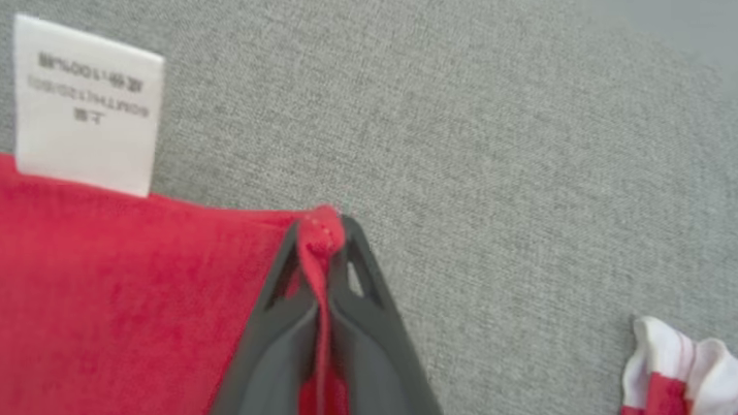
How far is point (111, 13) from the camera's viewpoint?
144mm

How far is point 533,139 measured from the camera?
0.592 feet

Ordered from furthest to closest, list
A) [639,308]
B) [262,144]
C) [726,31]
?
[726,31] → [639,308] → [262,144]

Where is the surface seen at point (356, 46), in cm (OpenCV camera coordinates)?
(-0.4, -5.4, 17.1)

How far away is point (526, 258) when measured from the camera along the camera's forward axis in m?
0.160

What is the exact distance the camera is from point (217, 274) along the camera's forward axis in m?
0.117

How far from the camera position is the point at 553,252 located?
0.164 m

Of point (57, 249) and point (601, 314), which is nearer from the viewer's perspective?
point (57, 249)

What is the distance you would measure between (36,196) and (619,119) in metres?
0.195

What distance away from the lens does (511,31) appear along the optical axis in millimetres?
203

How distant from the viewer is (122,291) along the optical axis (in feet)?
0.360

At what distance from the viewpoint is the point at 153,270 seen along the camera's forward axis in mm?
113

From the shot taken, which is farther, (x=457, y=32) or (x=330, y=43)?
(x=457, y=32)

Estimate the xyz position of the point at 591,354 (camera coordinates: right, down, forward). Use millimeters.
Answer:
(62, 42, 154)

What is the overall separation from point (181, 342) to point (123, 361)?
1.3 cm

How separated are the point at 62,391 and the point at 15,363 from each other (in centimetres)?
1.1

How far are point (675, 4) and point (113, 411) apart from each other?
0.555 meters

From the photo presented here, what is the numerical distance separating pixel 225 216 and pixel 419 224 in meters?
0.057

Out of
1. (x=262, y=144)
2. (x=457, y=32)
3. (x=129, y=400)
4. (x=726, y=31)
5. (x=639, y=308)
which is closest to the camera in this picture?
(x=129, y=400)

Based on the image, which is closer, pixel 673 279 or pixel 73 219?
pixel 73 219

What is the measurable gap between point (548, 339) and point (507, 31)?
11.6 centimetres

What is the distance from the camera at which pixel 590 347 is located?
0.509 ft

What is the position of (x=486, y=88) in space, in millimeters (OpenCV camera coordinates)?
(40, -42, 184)
